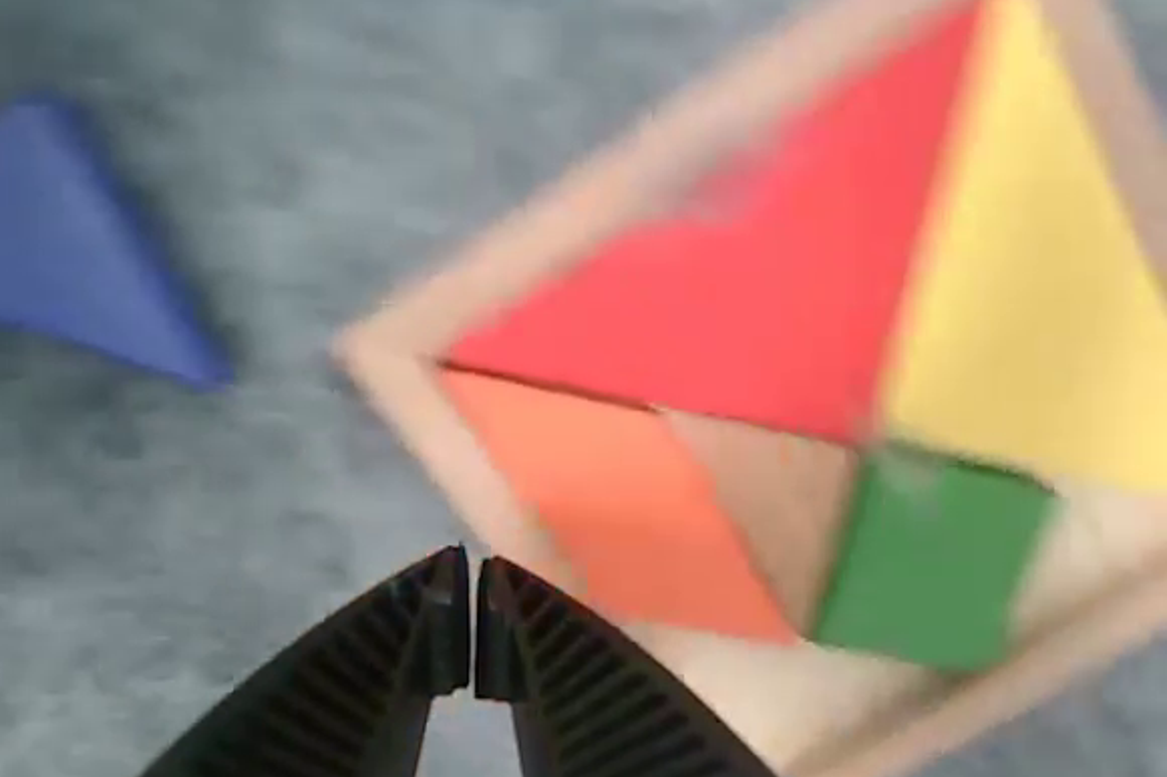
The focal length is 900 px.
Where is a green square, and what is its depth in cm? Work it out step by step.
Location: (926, 556)
Endpoints: (906, 658), (966, 460)
Size in the image = √((966 - 906)² + (658 - 460)²) = 207 px
Real size ≈ 3.8 cm
Distance from the camera = focal length × real size / size in the image = 900 × 3.8 / 207 = 16.5 cm
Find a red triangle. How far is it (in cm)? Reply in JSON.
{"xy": [745, 274], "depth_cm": 14.1}
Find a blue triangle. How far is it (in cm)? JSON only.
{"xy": [43, 242], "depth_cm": 13.3}
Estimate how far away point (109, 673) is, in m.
0.162
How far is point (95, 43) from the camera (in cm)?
13.5
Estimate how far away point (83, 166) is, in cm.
13.3
